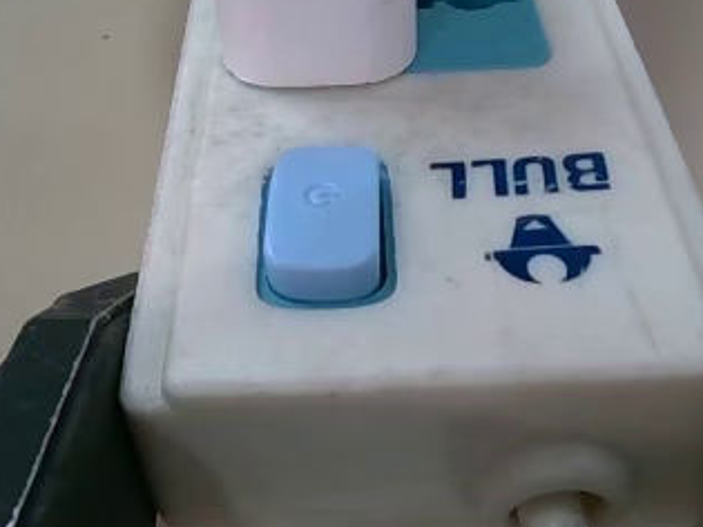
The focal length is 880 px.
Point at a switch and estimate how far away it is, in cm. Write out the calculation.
Pixel: (324, 190)
Edges: (264, 225), (380, 225)
Apparent size = 380 - 264 = 116 px
Real size ≈ 1.1 cm
Distance from the camera = focal length · real size / apparent size = 880 · 1.1 / 116 = 8.3 cm
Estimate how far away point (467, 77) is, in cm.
10.2
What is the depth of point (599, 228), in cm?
8.4
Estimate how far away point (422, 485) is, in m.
0.080
